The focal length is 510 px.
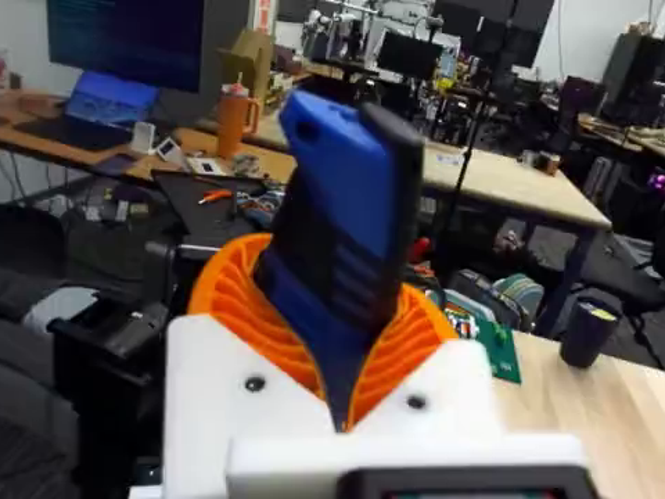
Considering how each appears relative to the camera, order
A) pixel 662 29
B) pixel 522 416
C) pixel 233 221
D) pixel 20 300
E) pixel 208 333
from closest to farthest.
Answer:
pixel 208 333
pixel 20 300
pixel 522 416
pixel 233 221
pixel 662 29

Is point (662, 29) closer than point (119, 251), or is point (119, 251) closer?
point (119, 251)

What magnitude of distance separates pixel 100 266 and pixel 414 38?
3.338 m

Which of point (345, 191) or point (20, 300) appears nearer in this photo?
point (345, 191)

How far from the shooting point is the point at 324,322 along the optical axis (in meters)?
0.171

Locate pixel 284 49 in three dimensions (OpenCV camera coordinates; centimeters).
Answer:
(-43.0, -180.7, 455.0)

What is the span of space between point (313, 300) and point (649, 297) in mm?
2594

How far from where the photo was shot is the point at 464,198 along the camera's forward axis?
84.12 inches

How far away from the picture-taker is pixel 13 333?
37.5 centimetres

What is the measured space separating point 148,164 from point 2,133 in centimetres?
45.1

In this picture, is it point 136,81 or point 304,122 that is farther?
point 136,81

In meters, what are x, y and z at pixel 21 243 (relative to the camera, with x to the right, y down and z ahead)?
(-0.966, -0.020, 1.592)

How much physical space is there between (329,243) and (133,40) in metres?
1.893

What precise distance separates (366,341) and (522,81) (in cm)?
608.0

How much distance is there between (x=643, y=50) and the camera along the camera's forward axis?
491.4 cm

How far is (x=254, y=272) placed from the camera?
0.586 feet

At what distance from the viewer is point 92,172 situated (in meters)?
1.450

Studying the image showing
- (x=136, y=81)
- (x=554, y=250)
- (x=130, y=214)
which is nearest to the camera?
(x=136, y=81)

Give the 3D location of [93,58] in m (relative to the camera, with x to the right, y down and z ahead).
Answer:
(-0.860, -0.687, 1.830)

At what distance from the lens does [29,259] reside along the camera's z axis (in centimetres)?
156.6

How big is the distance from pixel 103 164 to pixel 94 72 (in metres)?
0.583

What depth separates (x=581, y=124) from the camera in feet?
16.373

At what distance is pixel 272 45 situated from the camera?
2.452 m
